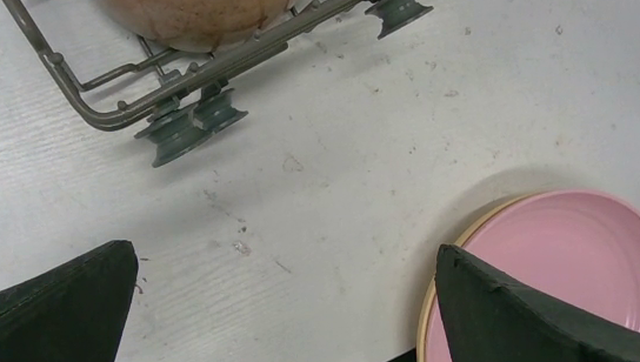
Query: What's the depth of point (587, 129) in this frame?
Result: around 0.390 m
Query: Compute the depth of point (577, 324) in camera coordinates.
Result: around 0.086 m
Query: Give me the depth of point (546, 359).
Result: around 0.081 m
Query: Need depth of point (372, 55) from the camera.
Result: around 0.330 m
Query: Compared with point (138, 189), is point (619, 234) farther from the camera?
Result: yes
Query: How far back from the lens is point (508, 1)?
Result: around 0.364 m
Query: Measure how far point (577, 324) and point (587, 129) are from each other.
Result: around 0.348 m
